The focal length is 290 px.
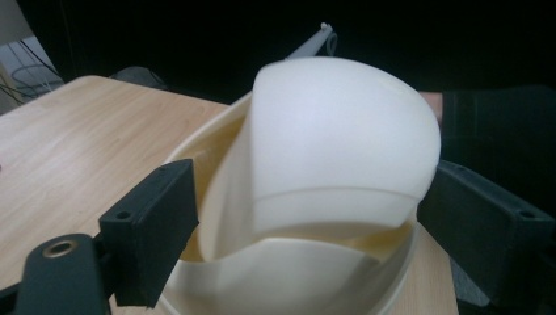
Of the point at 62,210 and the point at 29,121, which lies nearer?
the point at 62,210

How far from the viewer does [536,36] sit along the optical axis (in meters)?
0.740

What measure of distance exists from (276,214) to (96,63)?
1.539 meters

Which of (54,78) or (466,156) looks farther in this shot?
(54,78)

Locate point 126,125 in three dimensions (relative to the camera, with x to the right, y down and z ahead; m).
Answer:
(-0.221, -0.047, 0.412)

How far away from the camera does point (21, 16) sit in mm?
1248

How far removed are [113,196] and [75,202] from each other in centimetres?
3.7

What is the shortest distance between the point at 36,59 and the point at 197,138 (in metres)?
1.919

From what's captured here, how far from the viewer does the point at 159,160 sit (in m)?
0.361

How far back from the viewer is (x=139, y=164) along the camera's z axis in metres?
0.355

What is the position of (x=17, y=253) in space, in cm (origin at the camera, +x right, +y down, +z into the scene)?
(-23.6, 8.7, 25.6)

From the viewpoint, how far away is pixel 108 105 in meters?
0.447

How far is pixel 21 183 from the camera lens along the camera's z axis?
0.318 m

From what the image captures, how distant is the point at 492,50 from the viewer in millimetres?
800

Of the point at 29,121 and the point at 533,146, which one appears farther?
the point at 29,121

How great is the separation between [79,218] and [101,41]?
128.9 cm

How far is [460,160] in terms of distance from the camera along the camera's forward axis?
0.734 feet

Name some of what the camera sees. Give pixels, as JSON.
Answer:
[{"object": "tub", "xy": [217, 163]}]
